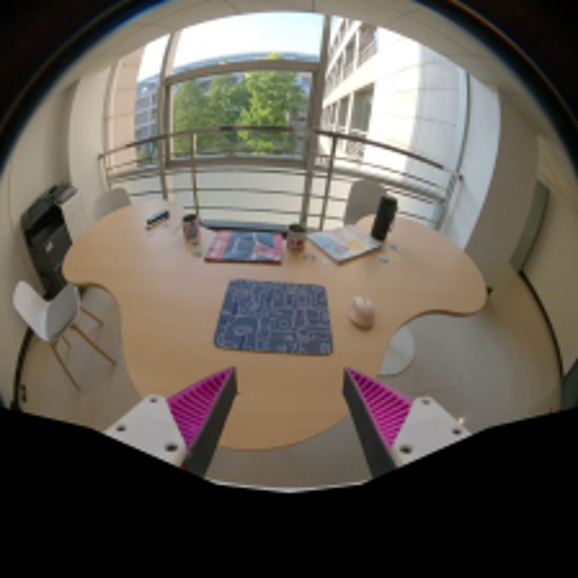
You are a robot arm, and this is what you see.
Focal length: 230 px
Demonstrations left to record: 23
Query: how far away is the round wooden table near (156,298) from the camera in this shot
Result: 626 mm.
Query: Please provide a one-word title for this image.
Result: Workspace
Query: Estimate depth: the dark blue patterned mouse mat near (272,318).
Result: 612 mm.
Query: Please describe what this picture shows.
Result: A gripper faces a curved wooden table holding a mat, a computer mouse, books and other small items, in a room with large windows and chairs.
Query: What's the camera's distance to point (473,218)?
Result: 1539 mm.
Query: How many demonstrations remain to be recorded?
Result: 23 demonstrations
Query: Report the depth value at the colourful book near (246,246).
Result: 853 mm.
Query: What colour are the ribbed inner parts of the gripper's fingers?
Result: They are magenta pink.
